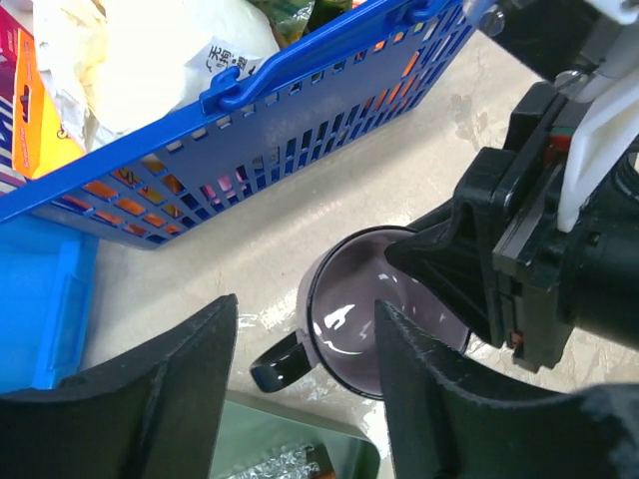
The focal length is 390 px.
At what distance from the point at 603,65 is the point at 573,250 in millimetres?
52

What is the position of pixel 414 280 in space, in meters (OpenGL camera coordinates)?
(0.052, -0.023, -0.229)

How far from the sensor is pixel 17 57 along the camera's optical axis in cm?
24.5

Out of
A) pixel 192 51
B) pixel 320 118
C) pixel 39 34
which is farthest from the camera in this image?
pixel 320 118

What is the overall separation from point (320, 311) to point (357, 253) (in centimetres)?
3.9

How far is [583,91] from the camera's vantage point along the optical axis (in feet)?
0.286

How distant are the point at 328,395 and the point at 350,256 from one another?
18.6cm

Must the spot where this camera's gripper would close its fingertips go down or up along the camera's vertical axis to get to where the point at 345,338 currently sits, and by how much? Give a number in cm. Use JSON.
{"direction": "down", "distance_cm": 3.5}

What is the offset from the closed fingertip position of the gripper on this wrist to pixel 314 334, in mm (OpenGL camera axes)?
(2, -20, -38)

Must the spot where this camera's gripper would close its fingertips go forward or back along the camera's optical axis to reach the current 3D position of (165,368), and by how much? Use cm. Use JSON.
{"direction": "back", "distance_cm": 6.7}

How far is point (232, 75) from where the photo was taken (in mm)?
190

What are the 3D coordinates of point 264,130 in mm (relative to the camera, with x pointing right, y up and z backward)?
(-43, 78, -268)

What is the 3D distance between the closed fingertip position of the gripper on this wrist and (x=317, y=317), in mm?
63

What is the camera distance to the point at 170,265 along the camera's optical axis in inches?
14.58

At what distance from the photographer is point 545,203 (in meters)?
0.107

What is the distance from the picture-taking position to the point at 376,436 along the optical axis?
34.7 centimetres

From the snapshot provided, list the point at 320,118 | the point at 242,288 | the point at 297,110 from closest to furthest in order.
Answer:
the point at 297,110, the point at 320,118, the point at 242,288

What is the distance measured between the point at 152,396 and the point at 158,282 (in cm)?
31.8

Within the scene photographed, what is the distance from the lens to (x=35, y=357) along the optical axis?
339 mm

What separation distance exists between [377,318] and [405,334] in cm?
3.2

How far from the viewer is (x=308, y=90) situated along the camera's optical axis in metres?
0.250

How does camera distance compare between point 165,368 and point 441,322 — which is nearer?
point 165,368

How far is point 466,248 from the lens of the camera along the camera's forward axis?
0.149m

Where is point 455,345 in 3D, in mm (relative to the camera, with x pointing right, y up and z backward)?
(68, -54, -204)

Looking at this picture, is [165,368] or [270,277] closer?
[165,368]

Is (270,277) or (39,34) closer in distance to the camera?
(39,34)

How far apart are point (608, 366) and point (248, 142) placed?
0.400m
